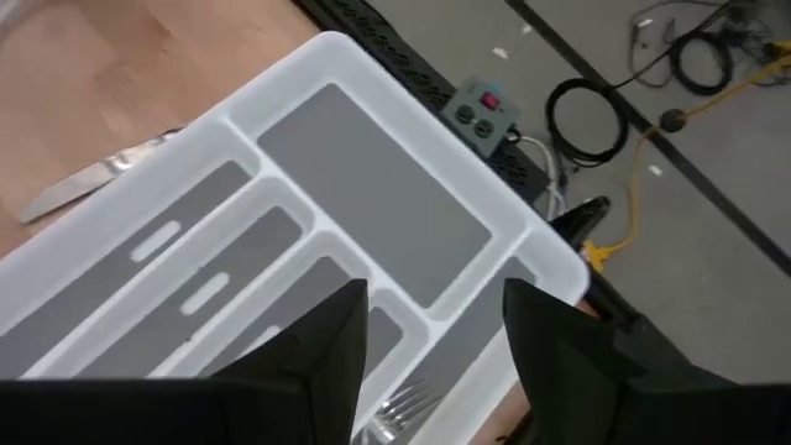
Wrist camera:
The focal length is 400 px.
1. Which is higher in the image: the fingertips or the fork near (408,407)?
the fingertips
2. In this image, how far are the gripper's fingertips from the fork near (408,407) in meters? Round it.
0.24 meters
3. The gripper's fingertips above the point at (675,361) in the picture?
yes
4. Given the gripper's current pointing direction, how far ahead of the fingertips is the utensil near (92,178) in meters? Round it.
0.22 meters
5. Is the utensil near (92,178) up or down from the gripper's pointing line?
down
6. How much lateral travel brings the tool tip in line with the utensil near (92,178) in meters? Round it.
0.25 meters to the left
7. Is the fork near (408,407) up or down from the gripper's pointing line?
down
